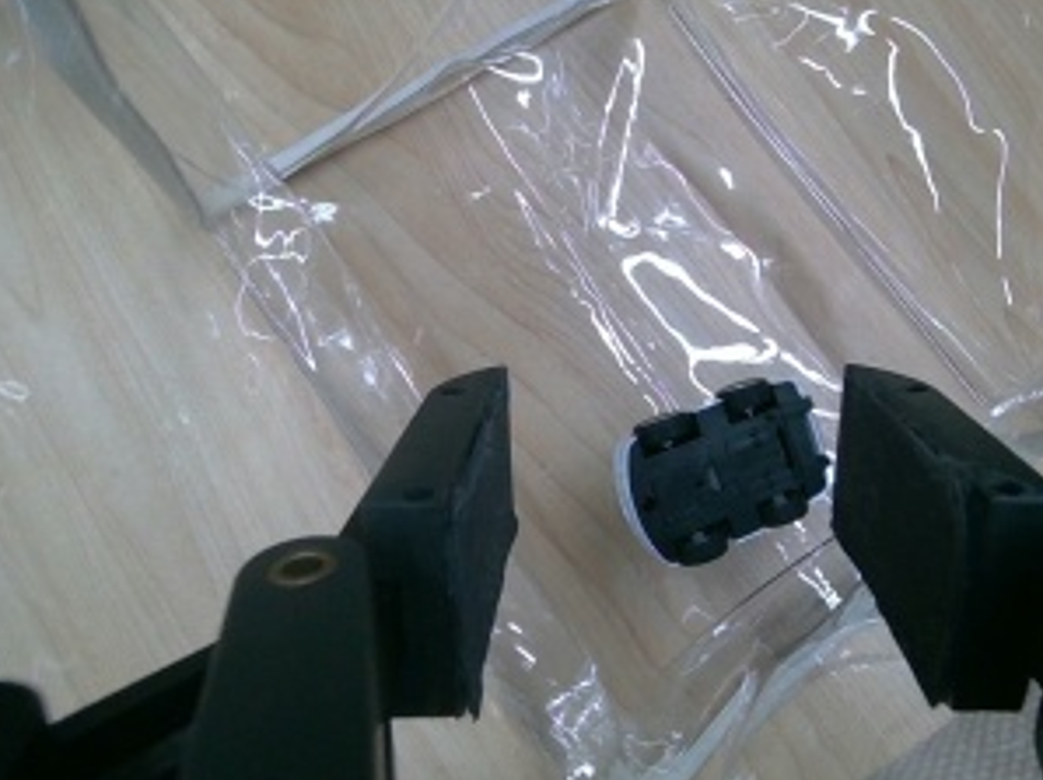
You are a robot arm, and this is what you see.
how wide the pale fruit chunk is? The camera can't see the pale fruit chunk from here.
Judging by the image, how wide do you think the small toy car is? 1.5 inches
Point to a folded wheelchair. I can't answer that: there isn't a folded wheelchair in the photo.
